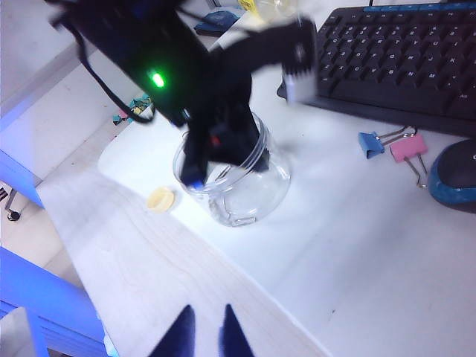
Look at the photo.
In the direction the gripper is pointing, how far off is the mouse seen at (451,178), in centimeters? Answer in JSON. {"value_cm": 14.1}
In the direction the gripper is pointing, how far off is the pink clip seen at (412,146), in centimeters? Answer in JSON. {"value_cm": 20.3}
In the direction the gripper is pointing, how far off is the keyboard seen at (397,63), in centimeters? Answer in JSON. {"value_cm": 28.3}
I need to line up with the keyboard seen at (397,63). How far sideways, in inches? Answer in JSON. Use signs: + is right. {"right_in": 6.1}
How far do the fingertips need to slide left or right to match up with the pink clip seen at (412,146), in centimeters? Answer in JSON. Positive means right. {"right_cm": 15.1}
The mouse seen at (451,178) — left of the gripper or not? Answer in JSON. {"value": false}
